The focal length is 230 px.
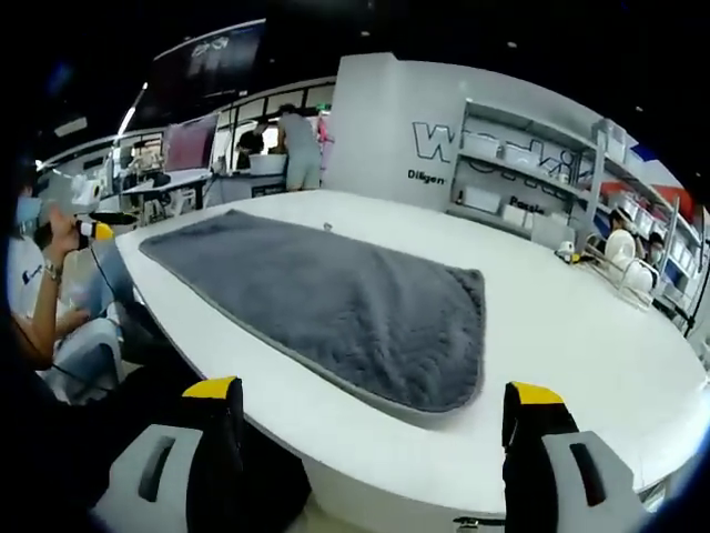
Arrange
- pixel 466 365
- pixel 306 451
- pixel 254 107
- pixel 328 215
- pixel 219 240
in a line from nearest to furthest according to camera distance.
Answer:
pixel 306 451 < pixel 466 365 < pixel 219 240 < pixel 328 215 < pixel 254 107

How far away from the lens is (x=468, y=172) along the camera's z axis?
2.378m

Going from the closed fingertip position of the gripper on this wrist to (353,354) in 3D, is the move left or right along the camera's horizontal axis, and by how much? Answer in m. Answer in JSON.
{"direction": "left", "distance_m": 0.025}

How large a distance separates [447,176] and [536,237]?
1.528 meters

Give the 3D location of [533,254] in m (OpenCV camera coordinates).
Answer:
(0.637, -0.082, 0.742)

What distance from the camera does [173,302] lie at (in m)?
0.232

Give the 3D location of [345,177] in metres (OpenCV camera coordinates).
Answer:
(-0.290, -1.290, 2.861)

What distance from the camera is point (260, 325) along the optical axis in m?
0.230

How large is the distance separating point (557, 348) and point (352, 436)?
31.3cm

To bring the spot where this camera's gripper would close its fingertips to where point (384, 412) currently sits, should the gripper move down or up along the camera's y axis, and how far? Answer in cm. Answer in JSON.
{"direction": "down", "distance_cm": 5.4}

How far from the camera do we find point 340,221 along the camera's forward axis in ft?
2.208

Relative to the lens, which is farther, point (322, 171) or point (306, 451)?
point (322, 171)

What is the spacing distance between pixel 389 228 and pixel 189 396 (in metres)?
0.655

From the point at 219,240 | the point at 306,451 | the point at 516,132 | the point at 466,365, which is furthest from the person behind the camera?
the point at 516,132

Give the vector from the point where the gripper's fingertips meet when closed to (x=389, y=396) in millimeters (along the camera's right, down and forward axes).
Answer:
(7, 42, 44)

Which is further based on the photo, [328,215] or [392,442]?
[328,215]

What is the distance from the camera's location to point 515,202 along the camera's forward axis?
2.279m

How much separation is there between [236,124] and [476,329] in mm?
5784

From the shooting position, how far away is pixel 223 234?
0.449 metres

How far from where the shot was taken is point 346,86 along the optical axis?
2.325 meters

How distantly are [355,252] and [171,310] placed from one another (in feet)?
1.082

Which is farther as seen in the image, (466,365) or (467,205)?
(467,205)

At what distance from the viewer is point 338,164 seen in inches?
110.50

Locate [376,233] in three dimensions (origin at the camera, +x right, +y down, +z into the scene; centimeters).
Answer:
(2.3, -11.0, 60.3)

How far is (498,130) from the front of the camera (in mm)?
2041

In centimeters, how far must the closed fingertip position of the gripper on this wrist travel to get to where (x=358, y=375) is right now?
7.3

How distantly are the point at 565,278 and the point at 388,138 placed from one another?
2654mm
